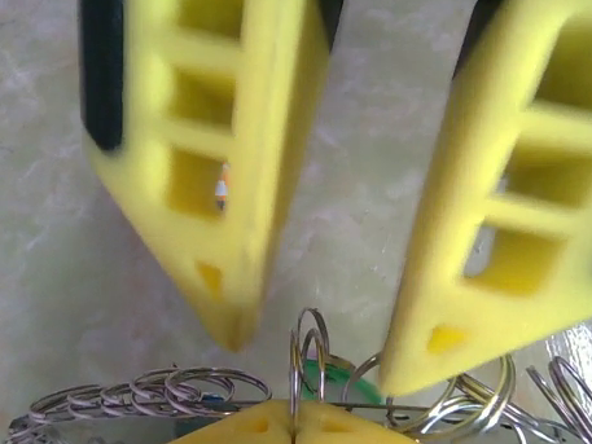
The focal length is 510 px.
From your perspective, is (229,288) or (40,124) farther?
(40,124)

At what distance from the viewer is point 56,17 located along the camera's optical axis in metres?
0.484

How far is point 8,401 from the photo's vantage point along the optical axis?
0.248 metres

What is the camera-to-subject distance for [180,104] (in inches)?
2.74

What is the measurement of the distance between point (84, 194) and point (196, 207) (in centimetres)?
28.2

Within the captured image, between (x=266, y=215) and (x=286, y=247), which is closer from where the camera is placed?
(x=266, y=215)

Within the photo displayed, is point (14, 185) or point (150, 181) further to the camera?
point (14, 185)

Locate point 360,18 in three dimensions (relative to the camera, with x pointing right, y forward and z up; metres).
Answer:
(0.051, 0.406, 0.160)

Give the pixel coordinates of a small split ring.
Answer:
(314, 338)

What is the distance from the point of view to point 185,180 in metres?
0.075

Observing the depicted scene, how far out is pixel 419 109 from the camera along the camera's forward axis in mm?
333

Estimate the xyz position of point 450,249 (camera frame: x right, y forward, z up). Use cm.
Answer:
(1.9, 6.3, -0.3)

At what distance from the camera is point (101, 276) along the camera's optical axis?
288 mm

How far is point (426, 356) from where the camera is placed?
0.071 meters

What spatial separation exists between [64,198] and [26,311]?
0.083 metres

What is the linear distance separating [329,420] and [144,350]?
0.195 metres

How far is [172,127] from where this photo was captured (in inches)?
2.60

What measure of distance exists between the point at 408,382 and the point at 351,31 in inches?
14.43

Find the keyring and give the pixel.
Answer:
[296,366]
